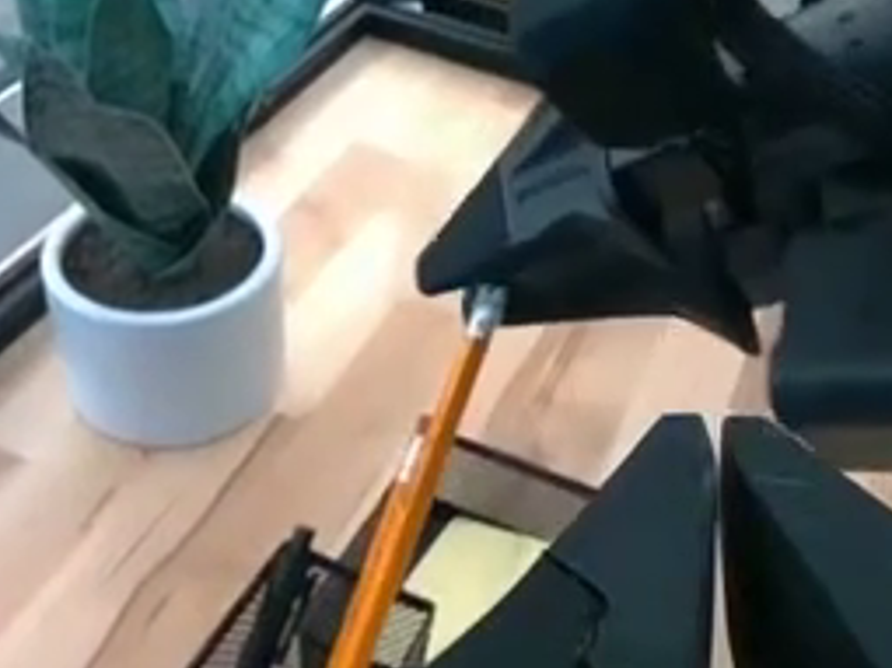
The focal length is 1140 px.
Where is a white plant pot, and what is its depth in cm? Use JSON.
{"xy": [173, 372], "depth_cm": 46.0}
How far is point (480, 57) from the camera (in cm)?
75.8
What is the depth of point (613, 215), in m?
0.26
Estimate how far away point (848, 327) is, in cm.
23.0
